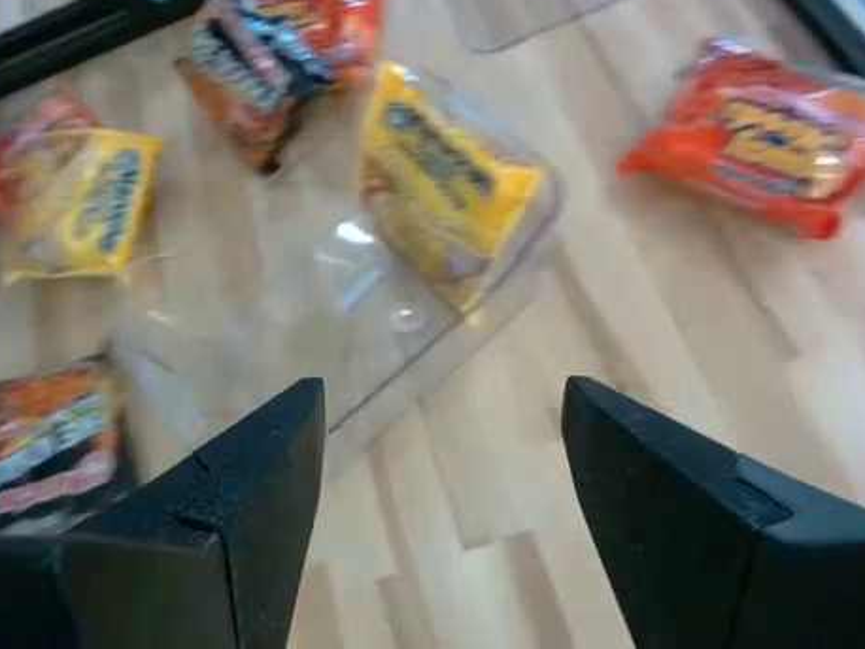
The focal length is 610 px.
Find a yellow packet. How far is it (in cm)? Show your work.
Location: (70, 236)
Edge pixels: (68, 277), (92, 130)
Apparent size = √((92 − 68)² + (277 − 130)²) = 149 px
Physical size ≈ 12.8 cm
Depth = focal length × physical size / apparent size = 610 × 12.8 / 149 = 52.4 cm
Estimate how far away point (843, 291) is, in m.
0.378
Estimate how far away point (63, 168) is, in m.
0.507
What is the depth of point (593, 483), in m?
0.092
